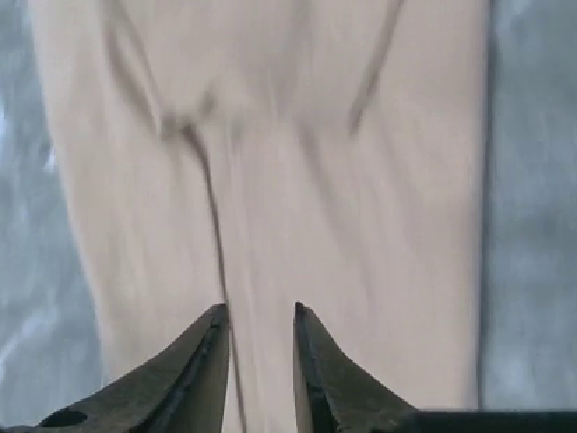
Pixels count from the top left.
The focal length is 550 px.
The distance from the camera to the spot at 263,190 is 27 cm.
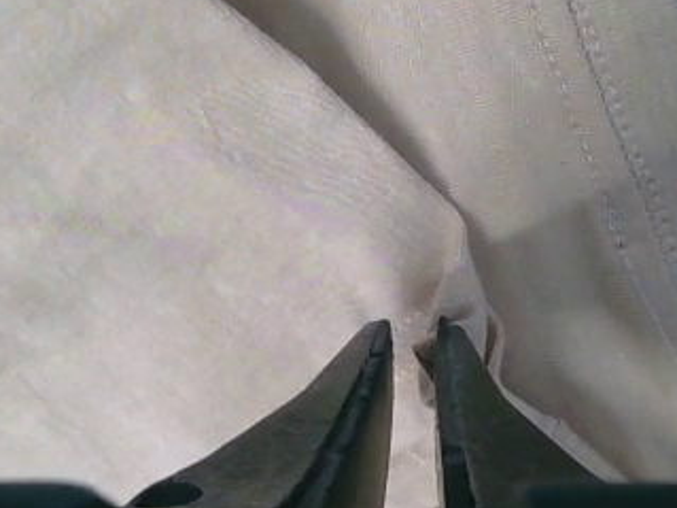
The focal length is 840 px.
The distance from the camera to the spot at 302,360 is 17 cm.
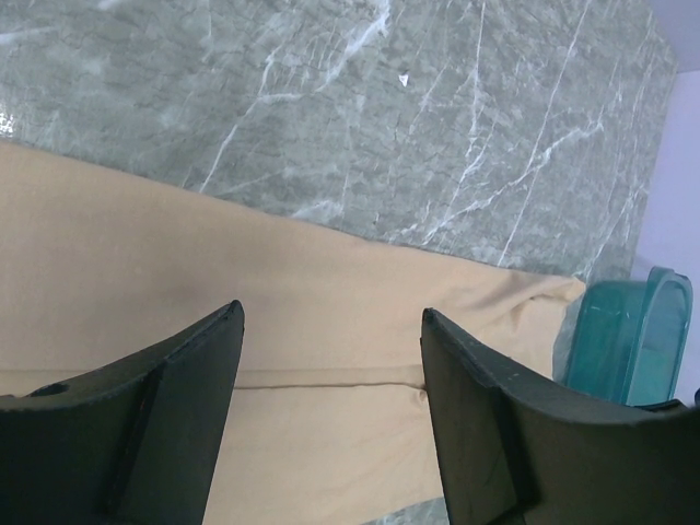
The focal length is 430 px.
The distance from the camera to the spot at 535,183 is 46 cm.
